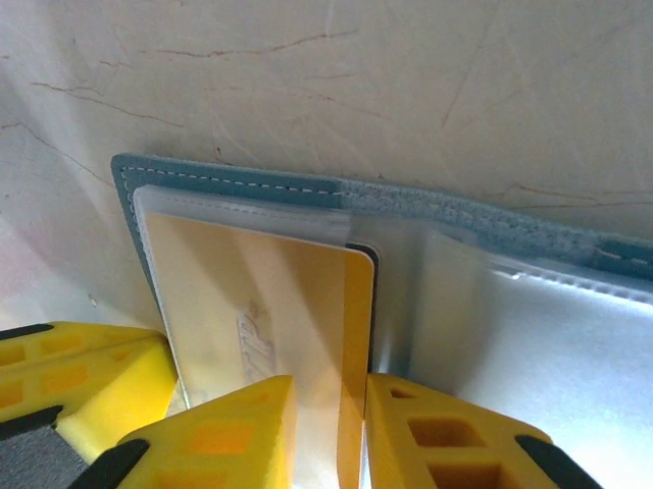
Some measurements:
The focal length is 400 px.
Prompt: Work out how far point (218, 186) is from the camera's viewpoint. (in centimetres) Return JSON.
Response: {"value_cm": 8.9}

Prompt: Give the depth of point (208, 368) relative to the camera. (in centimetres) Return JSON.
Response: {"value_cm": 11.3}

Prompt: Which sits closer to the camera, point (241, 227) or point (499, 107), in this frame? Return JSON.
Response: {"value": "point (499, 107)"}

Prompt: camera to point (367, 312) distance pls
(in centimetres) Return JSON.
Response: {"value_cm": 8.1}

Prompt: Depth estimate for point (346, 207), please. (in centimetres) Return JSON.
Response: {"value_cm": 8.0}

